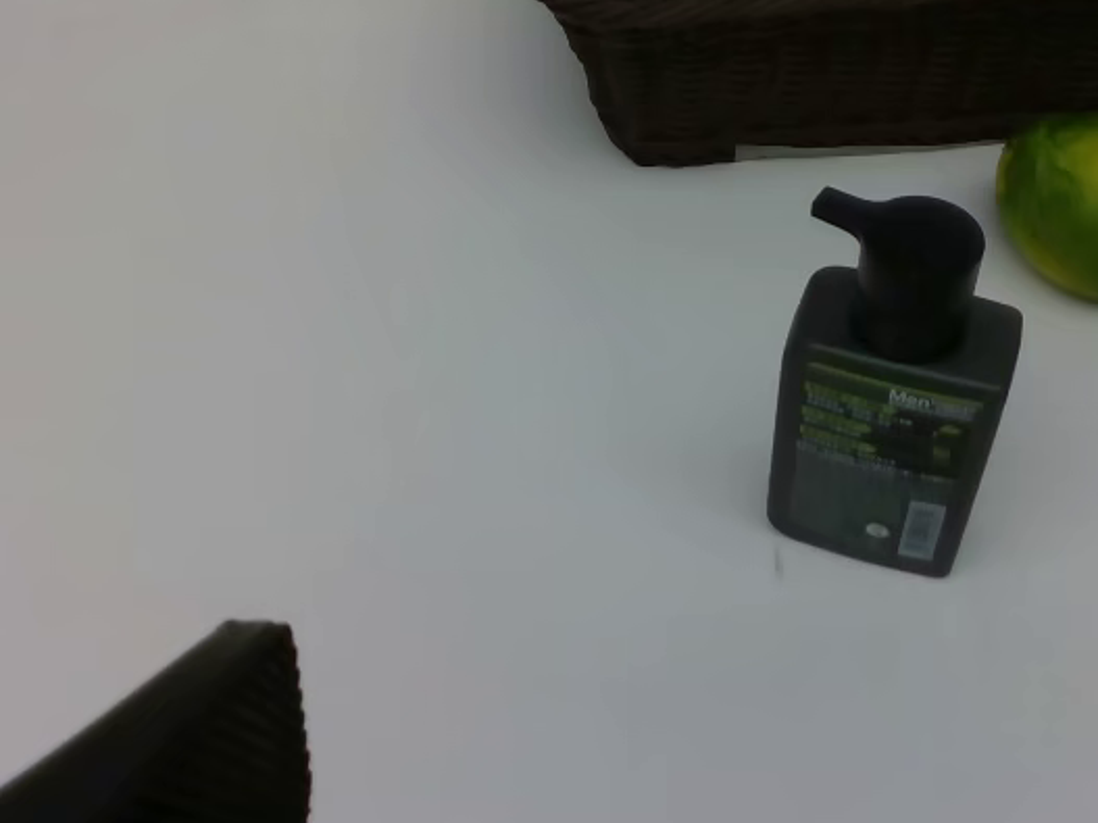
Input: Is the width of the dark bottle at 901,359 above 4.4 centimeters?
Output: yes
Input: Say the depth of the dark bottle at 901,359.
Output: The image puts the dark bottle at 901,359 at a depth of 34.6 centimeters.
